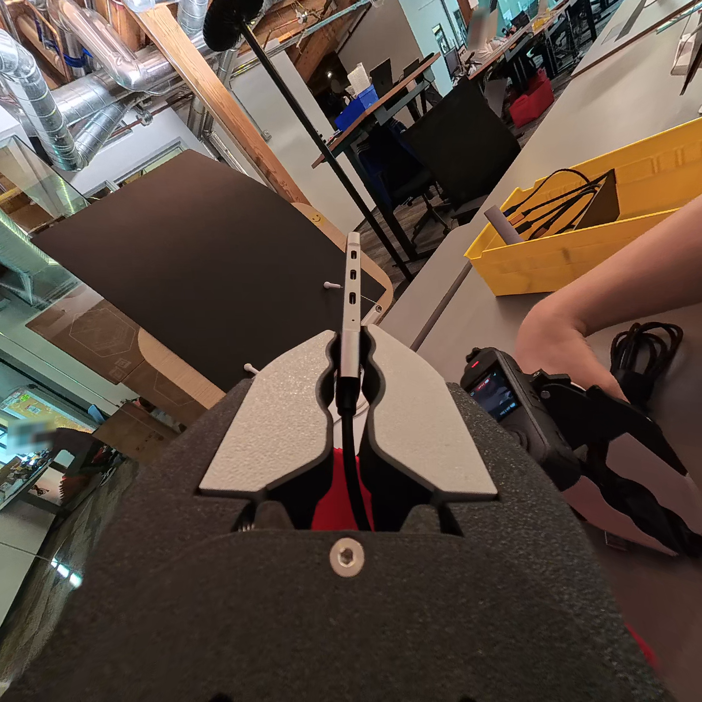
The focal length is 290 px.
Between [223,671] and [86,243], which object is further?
[86,243]

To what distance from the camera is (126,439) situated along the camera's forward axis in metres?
2.643

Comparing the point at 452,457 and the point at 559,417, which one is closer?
the point at 452,457

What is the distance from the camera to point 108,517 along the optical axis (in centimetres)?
314.6

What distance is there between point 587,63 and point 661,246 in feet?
6.099

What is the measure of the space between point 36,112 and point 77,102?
0.551m

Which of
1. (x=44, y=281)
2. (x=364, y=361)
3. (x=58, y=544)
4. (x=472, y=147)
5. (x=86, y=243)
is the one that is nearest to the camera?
(x=364, y=361)

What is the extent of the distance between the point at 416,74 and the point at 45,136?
2.846m

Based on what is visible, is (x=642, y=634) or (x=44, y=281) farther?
(x=44, y=281)

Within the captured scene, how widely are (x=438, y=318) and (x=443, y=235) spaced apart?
2.579 meters

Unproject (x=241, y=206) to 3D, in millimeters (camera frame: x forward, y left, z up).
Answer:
(468, 175, 229)

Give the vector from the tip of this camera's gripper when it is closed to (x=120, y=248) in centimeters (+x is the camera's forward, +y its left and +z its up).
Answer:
(26.6, 32.0, 13.4)

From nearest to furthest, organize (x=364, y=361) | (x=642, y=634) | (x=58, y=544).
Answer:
(x=364, y=361) → (x=642, y=634) → (x=58, y=544)

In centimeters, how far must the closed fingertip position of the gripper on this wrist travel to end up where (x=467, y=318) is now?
46.2

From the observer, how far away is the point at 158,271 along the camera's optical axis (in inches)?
15.94

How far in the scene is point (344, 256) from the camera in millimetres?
487

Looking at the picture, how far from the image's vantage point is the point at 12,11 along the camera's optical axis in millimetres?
2342

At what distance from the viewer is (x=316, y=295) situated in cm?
45.4

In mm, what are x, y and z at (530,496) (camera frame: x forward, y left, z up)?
(63, -39, -31)

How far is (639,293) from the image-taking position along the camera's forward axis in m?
0.247

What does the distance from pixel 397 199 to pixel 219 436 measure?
3.259m

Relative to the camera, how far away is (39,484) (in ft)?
13.780

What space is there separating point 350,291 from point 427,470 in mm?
90

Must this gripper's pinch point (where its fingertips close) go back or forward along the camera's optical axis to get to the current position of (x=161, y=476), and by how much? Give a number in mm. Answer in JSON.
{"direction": "back", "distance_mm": 79}

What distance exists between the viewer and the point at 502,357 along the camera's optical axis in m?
0.215

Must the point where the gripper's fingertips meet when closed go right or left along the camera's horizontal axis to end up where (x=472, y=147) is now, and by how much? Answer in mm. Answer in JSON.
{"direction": "right", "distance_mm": 560}

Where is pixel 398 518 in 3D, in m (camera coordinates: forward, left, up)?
(0.287, -0.046, -0.163)
